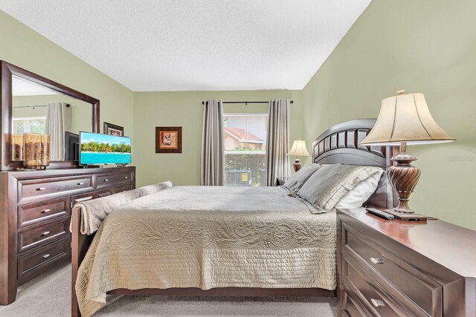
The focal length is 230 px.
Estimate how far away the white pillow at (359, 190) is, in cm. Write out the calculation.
Opposite edges: (337, 208), (382, 169)
Physical size across the line of sight ≈ 44.1 cm
Size in the image = sqrt((382 - 337)^2 + (208 - 169)^2) = 60 px
Distance = focal length * physical size / size in the image = 230 * 44.1 / 60 = 169.1 cm
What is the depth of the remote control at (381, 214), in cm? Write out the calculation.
Opposite edges: (366, 208), (393, 219)
Physical size across the line of sight ≈ 15.8 cm
Size in the image = sqrt((393 - 366)^2 + (219 - 208)^2) = 29 px
Distance = focal length * physical size / size in the image = 230 * 15.8 / 29 = 125.3 cm
